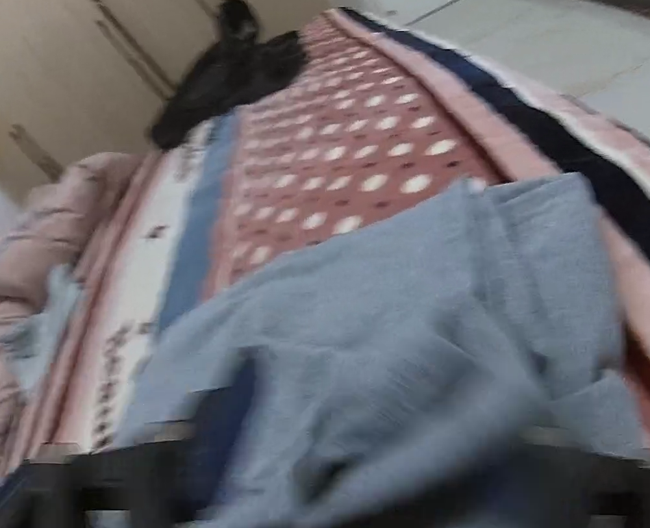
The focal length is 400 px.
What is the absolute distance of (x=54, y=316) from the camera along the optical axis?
679 mm

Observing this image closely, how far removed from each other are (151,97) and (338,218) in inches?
71.75

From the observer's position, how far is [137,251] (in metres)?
0.60

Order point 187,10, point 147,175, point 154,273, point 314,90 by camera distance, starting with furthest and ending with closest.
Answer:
point 187,10 → point 147,175 → point 314,90 → point 154,273

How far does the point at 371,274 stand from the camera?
190 mm

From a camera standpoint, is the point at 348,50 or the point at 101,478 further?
the point at 348,50

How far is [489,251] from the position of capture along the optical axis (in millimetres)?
153

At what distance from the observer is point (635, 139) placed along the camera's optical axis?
19.7 centimetres

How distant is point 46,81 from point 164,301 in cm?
191.7

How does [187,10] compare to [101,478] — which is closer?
[101,478]

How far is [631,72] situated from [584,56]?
0.726 feet

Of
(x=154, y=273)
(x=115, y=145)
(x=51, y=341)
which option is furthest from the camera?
(x=115, y=145)

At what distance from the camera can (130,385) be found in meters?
0.36

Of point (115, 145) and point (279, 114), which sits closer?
point (279, 114)

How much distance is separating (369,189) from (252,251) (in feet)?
0.41

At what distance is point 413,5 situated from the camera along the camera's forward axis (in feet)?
6.82

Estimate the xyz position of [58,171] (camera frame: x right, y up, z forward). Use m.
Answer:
(-1.511, 0.501, 1.846)

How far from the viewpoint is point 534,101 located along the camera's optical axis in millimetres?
274

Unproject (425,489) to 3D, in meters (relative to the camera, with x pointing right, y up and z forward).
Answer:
(0.025, -0.058, 0.089)

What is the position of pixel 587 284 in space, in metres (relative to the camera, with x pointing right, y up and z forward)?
(0.098, -0.008, 0.127)

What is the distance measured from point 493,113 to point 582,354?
23.0 centimetres

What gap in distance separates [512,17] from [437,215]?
1.94 m

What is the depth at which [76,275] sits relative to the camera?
802mm
